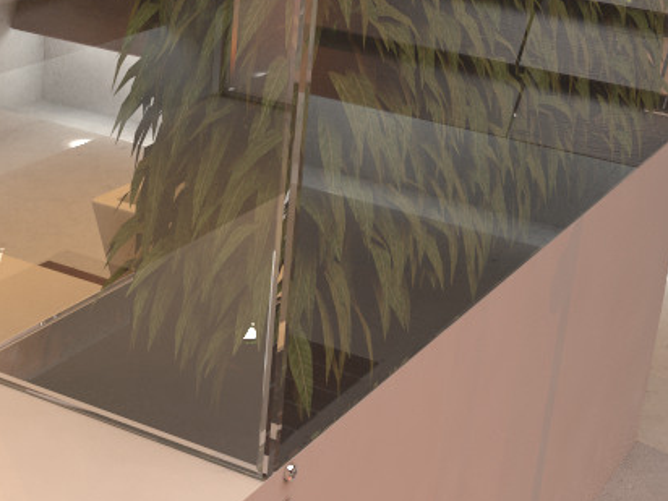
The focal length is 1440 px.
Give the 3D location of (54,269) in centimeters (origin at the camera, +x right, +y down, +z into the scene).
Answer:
(-25, 2, 127)

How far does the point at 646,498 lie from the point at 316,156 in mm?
1498

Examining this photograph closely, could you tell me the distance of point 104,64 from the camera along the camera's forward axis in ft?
3.88

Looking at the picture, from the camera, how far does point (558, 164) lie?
1.78 meters

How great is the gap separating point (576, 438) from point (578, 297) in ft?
0.98

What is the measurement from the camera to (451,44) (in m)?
1.37

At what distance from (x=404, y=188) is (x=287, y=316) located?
0.22 m

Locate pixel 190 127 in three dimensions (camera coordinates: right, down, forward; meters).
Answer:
(-0.12, -0.10, 1.16)

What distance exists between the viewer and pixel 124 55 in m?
1.17

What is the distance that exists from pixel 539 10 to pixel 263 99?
0.55 meters

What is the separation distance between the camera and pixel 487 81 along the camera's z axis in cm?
148

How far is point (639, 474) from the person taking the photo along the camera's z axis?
255cm

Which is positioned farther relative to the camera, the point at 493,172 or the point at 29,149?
the point at 493,172

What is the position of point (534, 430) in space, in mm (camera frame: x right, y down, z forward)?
(272, 246, 1996)

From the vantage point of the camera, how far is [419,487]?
1613 mm

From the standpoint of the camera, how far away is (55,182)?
4.08 feet

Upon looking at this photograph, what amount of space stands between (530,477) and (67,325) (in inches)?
37.3

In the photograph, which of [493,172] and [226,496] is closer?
[226,496]

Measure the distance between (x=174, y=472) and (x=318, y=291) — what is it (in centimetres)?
20

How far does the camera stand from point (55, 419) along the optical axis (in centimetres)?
130

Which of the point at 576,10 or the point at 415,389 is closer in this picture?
the point at 415,389

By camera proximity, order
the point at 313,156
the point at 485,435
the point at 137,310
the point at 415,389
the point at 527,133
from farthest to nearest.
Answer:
the point at 485,435 → the point at 527,133 → the point at 415,389 → the point at 137,310 → the point at 313,156

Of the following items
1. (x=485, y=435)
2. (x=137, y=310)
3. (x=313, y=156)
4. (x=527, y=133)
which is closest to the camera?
(x=313, y=156)
